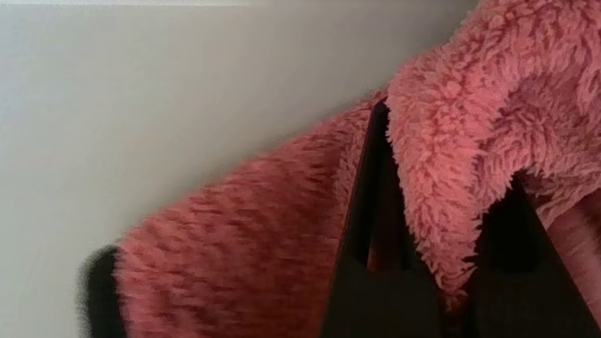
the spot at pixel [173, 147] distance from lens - 16.5 centimetres
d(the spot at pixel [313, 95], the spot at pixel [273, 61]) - 1.7 centimetres
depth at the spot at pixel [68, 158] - 16.4 centimetres
